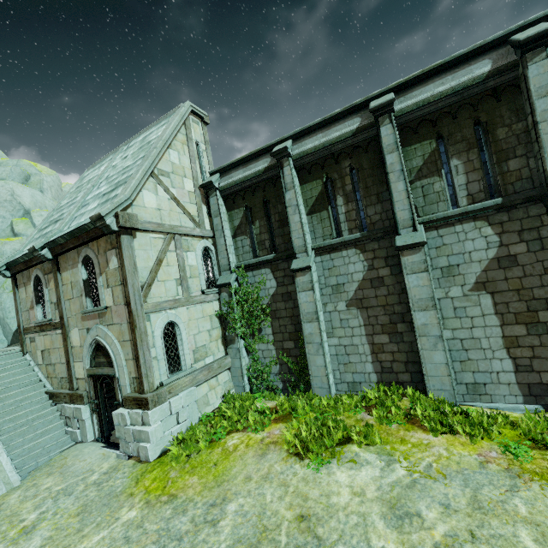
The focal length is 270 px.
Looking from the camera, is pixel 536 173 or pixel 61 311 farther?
pixel 61 311

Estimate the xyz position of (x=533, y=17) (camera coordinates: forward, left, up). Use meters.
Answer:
(7.22, -6.83, 6.76)

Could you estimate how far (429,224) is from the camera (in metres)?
8.67

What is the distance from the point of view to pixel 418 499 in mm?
4918

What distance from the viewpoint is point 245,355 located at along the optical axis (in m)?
11.8

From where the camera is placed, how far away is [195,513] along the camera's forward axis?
593 cm

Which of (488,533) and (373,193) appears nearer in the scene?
(488,533)

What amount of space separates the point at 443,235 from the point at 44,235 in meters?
16.0

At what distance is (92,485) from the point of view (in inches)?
299

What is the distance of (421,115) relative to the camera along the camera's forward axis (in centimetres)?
865

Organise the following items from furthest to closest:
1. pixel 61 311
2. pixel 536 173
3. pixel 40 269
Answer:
pixel 40 269
pixel 61 311
pixel 536 173

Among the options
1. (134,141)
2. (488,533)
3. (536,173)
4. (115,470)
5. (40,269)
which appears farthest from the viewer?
(134,141)

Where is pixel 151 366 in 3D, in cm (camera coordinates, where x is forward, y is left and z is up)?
(873, 391, -296)

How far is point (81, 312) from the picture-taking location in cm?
988

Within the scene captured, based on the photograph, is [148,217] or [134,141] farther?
[134,141]

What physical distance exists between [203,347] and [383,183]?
29.6 feet

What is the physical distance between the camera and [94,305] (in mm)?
9859

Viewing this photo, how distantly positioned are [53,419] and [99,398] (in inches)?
104

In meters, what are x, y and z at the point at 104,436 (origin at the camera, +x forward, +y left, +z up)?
(9.71, 5.99, -5.75)

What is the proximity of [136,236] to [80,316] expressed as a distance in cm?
390

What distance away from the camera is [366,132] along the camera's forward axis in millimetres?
9344

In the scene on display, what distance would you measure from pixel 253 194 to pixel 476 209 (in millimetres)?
7922

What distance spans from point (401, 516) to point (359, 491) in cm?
87
